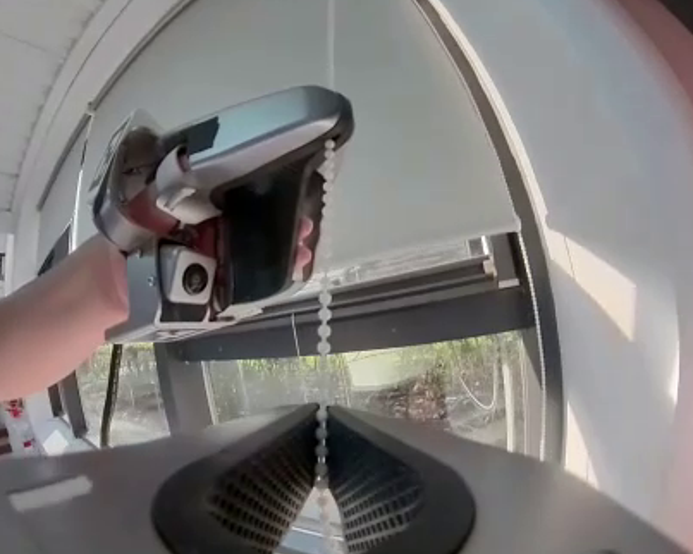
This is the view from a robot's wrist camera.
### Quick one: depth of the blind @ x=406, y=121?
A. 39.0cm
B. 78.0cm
A

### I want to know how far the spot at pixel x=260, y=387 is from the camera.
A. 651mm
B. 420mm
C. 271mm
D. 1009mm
A

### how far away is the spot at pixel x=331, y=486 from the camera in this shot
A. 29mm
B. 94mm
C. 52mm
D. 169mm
B

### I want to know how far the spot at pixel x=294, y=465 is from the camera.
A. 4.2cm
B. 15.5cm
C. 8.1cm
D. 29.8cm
C

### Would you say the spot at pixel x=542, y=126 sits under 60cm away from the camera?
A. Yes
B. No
A

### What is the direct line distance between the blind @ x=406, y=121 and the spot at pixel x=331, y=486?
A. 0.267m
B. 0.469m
B

